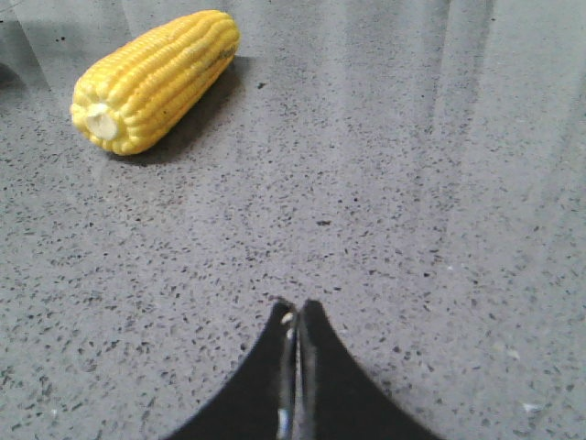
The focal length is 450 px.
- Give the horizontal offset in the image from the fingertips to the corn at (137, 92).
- 3.1 inches to the left.
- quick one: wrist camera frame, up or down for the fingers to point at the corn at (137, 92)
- Up.
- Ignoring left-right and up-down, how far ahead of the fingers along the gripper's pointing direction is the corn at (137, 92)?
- 5.4 inches.
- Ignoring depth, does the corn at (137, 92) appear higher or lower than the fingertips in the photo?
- Higher.
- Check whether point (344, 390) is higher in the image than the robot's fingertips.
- No.
